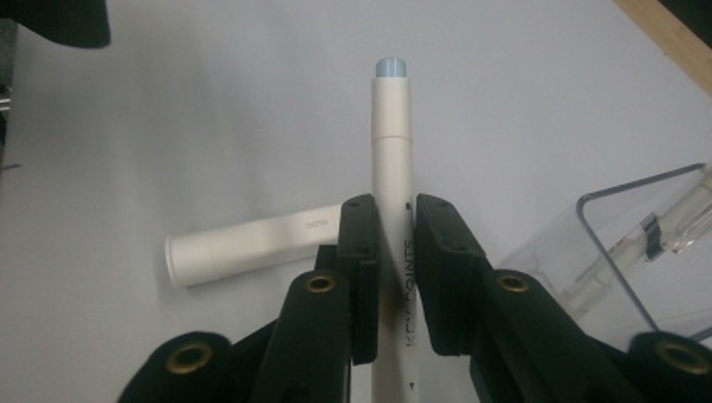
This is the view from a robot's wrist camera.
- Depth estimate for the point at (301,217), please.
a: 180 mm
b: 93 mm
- a
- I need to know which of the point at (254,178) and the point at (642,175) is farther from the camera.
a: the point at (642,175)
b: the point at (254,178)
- a
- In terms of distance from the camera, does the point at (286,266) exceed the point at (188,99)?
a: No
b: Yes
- a
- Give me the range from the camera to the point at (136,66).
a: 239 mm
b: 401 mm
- a
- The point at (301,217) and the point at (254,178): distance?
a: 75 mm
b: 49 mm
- b
